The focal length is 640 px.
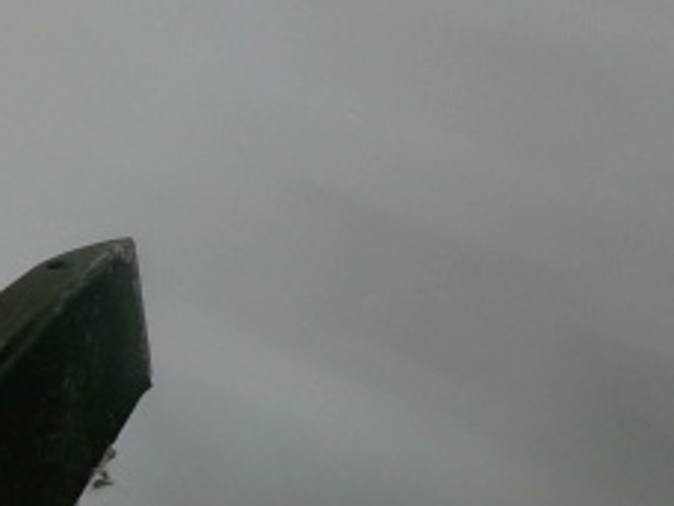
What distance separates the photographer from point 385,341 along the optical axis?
13.3cm

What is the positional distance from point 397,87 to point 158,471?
0.098 meters

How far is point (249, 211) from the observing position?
0.148 meters

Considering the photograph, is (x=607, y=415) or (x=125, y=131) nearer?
(x=607, y=415)

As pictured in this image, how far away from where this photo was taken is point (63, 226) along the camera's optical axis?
15.8 centimetres

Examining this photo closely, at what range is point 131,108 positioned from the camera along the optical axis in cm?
16.4

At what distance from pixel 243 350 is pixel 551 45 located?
9.7 centimetres

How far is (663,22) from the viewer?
0.137 m

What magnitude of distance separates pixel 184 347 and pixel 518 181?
0.080 m

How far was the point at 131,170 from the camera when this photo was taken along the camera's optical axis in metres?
0.158

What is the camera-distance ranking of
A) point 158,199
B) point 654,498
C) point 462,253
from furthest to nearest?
point 158,199 → point 462,253 → point 654,498

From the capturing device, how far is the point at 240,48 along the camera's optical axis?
0.529 ft

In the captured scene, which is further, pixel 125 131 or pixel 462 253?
pixel 125 131

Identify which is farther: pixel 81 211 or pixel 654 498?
pixel 81 211

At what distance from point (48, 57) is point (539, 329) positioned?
14.2 cm

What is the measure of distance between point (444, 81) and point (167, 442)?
9.9cm

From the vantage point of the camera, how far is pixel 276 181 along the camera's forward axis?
149mm

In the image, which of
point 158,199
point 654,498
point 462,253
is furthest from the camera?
point 158,199

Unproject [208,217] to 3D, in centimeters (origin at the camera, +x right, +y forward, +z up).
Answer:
(-2.9, 15.0, 0.8)

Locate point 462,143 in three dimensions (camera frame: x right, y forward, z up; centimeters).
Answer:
(2.8, 14.0, 2.4)

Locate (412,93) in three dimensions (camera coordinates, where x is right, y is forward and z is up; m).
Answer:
(0.018, 0.147, 0.037)

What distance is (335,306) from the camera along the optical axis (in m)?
0.137

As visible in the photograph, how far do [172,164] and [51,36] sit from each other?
55 millimetres
